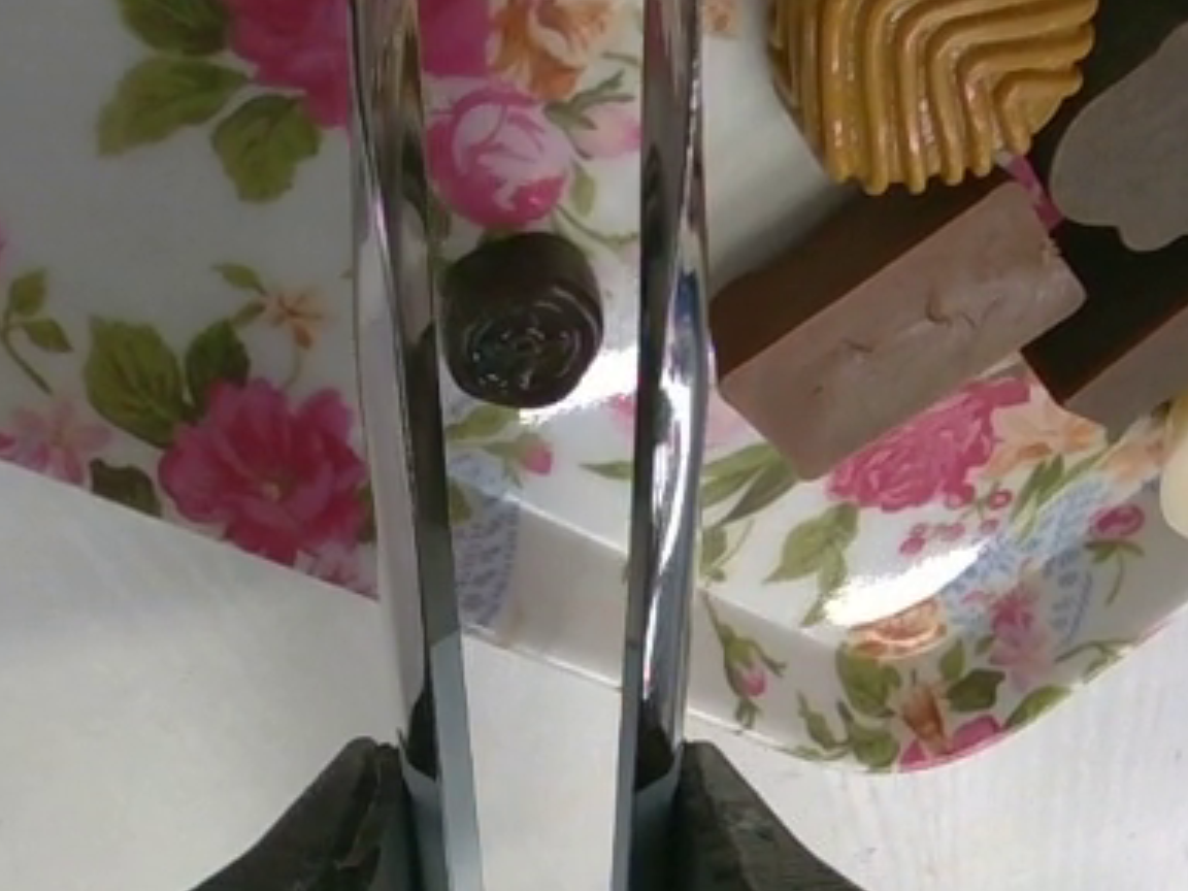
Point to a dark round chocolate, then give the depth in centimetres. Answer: (521, 320), 14.2 centimeters
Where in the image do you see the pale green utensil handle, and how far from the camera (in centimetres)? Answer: Not in frame.
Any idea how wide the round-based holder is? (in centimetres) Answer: Not visible.
